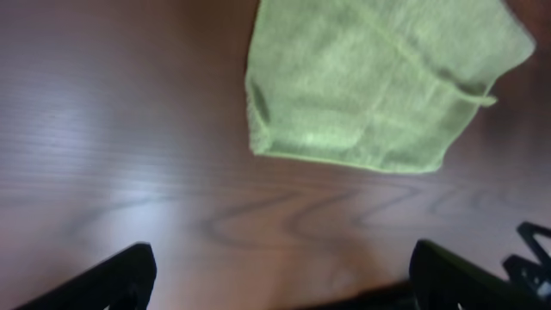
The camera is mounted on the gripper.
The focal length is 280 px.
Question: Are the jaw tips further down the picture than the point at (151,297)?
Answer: no

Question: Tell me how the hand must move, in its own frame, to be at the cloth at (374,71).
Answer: right 92mm, up 27mm and forward 202mm

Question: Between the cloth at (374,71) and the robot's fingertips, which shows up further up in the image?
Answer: the cloth at (374,71)

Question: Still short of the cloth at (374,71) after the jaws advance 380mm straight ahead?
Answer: no

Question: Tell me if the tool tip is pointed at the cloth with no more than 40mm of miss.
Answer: no

